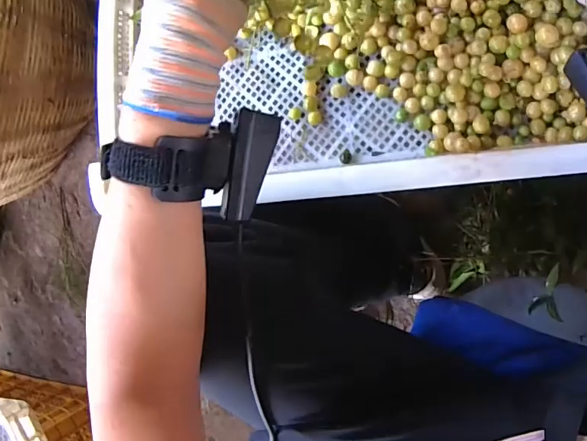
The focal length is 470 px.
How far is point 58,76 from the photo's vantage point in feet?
2.336

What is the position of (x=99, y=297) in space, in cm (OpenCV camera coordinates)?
(-11.4, 4.5, 25.4)

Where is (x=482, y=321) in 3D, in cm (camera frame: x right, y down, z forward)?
(21.9, 12.1, 51.1)

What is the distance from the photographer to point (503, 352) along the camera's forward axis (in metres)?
0.500

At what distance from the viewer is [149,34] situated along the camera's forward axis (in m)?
0.222

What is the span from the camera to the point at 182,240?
0.268 meters

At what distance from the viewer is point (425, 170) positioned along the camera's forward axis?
15.12 inches

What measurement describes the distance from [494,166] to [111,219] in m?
0.294

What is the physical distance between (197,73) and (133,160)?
5.8 centimetres

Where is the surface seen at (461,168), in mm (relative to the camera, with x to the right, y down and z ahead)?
(140, -43, 371)

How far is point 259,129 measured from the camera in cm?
28.5

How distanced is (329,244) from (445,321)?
179 millimetres

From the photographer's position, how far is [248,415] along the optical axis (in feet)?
1.181

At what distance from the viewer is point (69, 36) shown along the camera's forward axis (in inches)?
28.62

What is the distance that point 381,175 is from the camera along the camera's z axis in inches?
15.61
